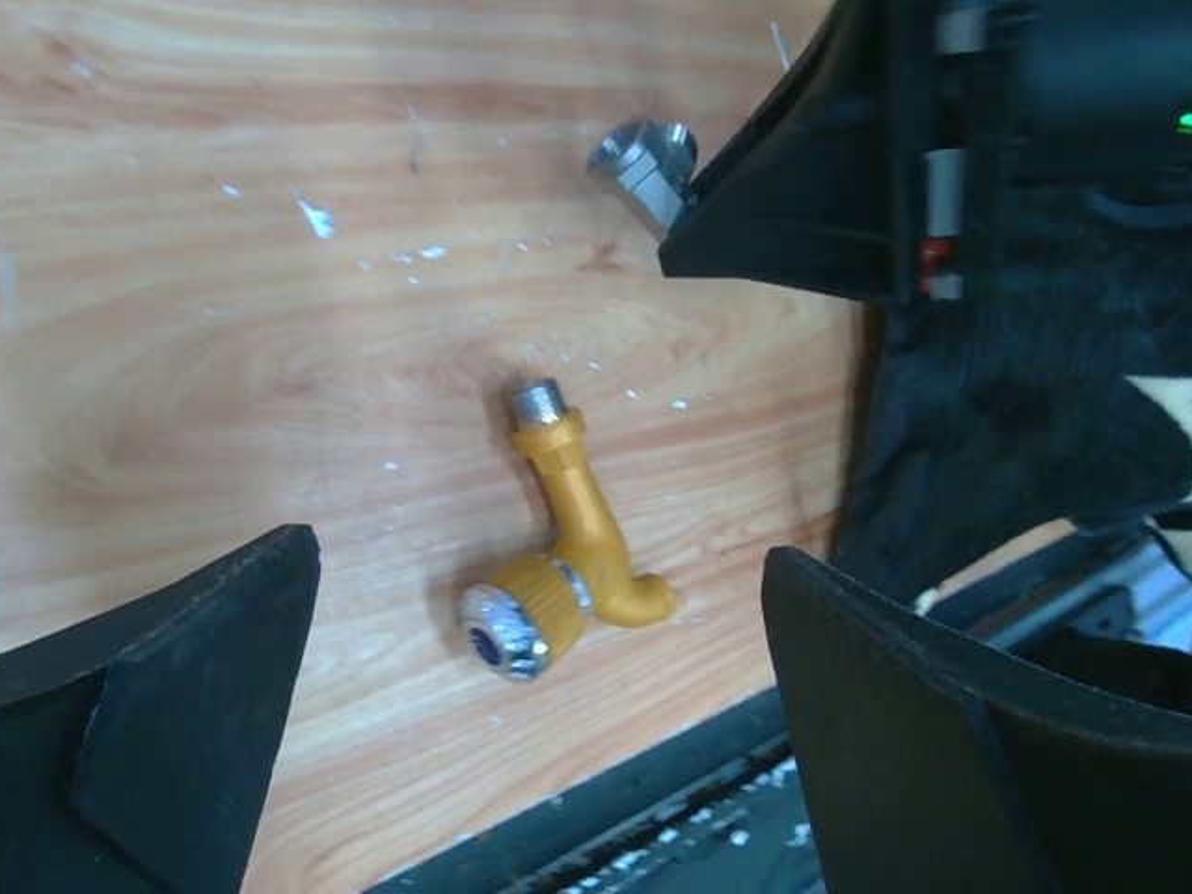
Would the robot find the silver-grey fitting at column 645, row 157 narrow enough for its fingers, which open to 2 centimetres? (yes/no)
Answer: No.
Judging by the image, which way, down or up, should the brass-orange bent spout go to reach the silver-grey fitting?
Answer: Up.
